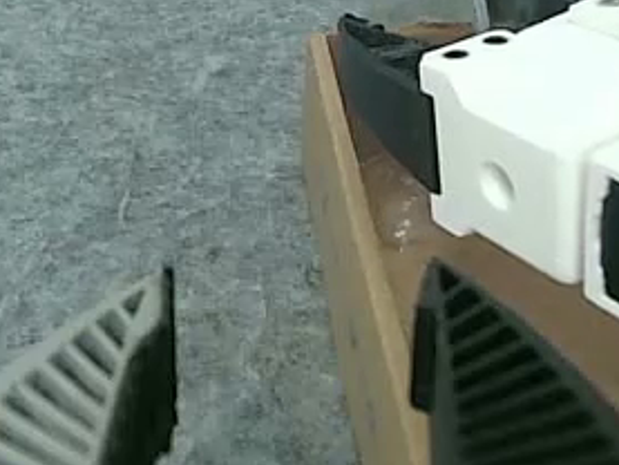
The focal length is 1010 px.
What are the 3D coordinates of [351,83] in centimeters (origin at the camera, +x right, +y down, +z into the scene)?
(1.1, -4.0, 26.8)

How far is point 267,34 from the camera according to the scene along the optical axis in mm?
438

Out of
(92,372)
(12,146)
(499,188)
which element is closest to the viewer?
(92,372)

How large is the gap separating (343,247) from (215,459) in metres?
0.070

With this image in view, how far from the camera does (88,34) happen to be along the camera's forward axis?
1.426 feet

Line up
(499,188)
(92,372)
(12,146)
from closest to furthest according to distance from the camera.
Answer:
(92,372) → (499,188) → (12,146)

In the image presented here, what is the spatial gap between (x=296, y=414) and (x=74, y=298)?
8.5cm

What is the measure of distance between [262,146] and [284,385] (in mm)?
111

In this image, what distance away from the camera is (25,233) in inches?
13.90

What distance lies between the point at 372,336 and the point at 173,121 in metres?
0.179

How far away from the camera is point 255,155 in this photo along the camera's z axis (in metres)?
0.382

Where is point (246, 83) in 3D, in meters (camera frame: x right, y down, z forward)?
(-0.026, -0.062, 0.413)

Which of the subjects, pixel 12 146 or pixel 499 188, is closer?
pixel 499 188

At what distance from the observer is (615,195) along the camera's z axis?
0.178 m

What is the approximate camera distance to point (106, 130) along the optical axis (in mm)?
390

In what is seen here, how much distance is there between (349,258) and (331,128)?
4.2cm

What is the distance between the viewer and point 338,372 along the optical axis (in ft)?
1.019

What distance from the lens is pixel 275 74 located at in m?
0.418

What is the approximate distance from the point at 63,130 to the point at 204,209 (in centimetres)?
7.2

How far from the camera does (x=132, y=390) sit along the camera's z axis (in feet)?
0.357

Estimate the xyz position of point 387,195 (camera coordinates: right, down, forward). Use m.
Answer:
(0.026, -0.012, 0.330)
